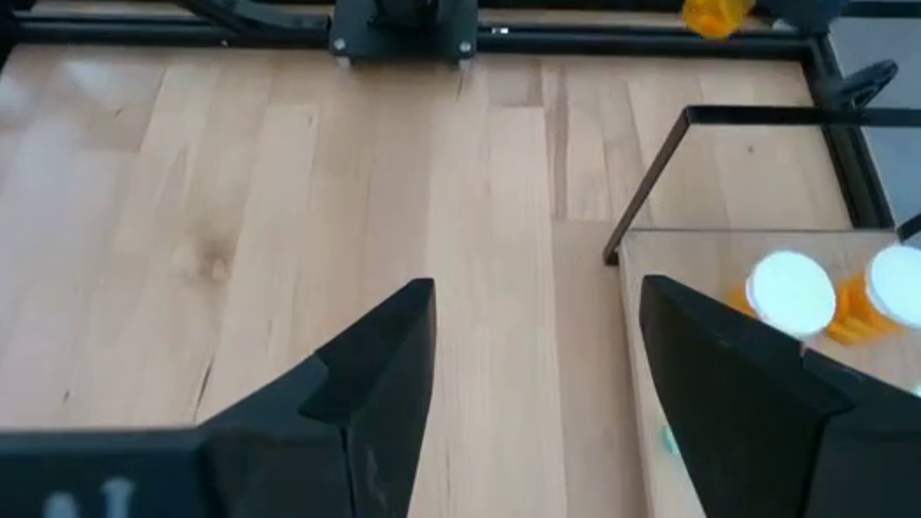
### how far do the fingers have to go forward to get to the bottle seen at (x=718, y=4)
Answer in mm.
about 271 mm

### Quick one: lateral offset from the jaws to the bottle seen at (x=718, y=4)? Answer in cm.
right: 13.3 cm

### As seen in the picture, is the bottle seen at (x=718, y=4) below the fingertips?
no

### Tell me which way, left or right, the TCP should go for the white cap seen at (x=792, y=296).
right

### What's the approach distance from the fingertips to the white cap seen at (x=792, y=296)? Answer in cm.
about 16.7 cm

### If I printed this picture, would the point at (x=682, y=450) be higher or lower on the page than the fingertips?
lower

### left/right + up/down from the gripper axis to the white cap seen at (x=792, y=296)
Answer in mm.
right: 153 mm, down: 97 mm

